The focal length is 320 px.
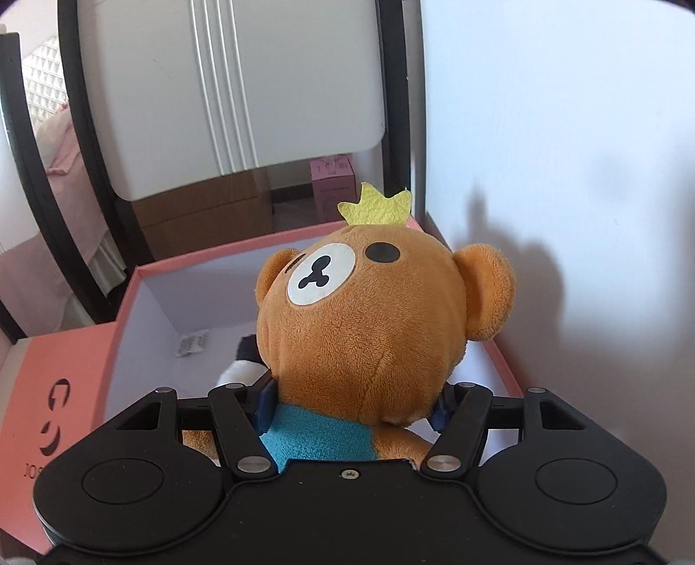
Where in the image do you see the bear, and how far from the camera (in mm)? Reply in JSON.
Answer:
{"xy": [369, 322], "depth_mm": 93}

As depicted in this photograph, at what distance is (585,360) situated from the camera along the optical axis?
0.119 metres

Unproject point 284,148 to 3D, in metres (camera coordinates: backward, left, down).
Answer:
(-0.271, 0.062, -0.131)

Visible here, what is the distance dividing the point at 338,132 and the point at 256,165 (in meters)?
0.082

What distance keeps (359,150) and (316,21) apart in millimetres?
131

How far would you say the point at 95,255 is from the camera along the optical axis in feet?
2.253

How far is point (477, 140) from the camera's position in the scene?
0.183 meters

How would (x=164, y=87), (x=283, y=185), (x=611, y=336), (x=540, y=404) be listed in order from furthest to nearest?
(x=283, y=185)
(x=164, y=87)
(x=611, y=336)
(x=540, y=404)

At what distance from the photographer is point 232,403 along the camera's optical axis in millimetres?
82

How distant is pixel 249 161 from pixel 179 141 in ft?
0.238

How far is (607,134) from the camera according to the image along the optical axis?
0.268 feet

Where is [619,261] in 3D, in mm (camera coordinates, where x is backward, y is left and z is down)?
(-93, -103, -12)

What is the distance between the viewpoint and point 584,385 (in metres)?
0.119

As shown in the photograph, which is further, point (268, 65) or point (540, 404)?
point (268, 65)

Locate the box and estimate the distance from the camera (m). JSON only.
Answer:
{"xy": [130, 300], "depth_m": 0.264}

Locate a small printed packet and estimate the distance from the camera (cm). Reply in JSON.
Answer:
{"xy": [191, 342], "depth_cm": 34.6}

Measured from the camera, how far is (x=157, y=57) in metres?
0.190

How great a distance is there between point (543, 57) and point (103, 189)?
375 millimetres

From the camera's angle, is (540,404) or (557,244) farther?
(557,244)

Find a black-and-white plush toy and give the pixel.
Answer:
(243, 370)

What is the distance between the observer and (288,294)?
113 mm
